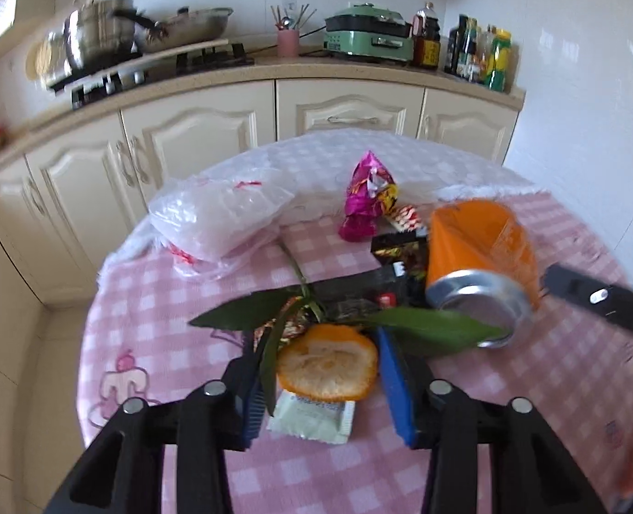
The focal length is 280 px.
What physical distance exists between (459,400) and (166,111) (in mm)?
758

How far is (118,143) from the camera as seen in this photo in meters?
0.572

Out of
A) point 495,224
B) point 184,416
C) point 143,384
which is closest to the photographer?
point 184,416

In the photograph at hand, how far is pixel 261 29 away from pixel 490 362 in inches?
48.84

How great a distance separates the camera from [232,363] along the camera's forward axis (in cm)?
9.3

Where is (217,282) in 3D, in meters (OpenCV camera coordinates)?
(-0.068, 0.017, 0.184)

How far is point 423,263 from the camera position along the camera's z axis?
6.74 inches

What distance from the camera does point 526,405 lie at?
58 millimetres

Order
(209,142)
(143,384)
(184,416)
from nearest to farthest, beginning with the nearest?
(184,416)
(143,384)
(209,142)

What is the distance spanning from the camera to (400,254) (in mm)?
177

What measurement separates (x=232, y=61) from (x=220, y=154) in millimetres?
315

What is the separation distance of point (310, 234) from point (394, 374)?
5.85 inches

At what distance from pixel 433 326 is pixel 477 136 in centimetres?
91.7

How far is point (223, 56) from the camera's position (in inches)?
28.43

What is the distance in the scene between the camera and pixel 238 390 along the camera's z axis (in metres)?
0.079

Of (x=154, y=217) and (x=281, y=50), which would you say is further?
(x=281, y=50)

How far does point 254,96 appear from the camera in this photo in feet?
1.947

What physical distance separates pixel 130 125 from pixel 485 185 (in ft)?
2.539

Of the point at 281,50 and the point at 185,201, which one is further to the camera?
the point at 281,50

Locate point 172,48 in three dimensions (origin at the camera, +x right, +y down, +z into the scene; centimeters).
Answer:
(-41.8, -59.8, 56.7)

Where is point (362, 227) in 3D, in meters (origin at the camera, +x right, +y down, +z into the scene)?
(0.035, -0.023, 0.216)

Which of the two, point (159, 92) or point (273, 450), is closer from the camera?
point (273, 450)

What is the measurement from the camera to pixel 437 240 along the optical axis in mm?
149
